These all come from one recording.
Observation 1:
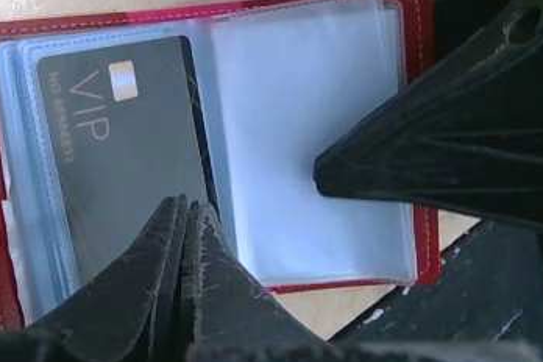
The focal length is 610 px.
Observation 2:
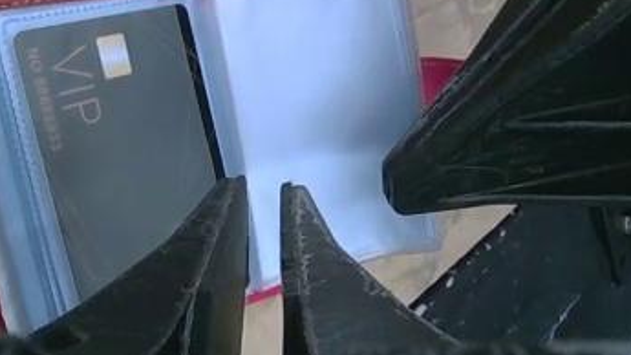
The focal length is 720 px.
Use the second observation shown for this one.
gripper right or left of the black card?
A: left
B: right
B

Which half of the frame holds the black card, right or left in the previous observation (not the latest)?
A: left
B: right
A

